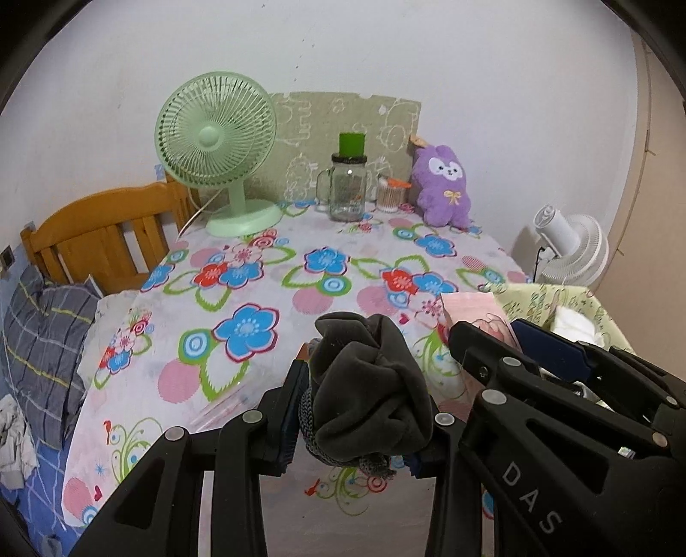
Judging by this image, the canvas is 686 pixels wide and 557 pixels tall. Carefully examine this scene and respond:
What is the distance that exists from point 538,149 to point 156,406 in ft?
3.470

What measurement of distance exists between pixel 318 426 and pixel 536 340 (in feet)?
0.384

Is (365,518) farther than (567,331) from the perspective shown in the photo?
No

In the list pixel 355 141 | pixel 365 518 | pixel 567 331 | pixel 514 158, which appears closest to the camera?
pixel 365 518

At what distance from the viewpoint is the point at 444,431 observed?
0.067m

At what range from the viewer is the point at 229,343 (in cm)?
28.4

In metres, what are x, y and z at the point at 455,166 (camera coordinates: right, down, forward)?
(0.263, -0.321, 0.538)

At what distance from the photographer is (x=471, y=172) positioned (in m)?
0.623

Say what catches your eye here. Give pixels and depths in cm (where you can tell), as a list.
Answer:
- green fan (217,137): 31.8 cm
- glass jar (347,189)
- purple plush toy (444,189): 52.5 cm

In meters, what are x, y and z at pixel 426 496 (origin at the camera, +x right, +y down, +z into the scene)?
(0.067, 0.164, 0.167)

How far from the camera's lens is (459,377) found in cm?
26.3

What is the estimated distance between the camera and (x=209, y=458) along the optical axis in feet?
0.198

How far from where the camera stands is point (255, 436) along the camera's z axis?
6.8 centimetres

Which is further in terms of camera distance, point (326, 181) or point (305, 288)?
point (326, 181)

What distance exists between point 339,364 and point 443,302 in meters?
0.091

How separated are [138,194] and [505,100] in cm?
103.4

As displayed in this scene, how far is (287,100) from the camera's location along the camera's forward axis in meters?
0.467

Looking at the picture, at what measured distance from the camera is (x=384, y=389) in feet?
0.228
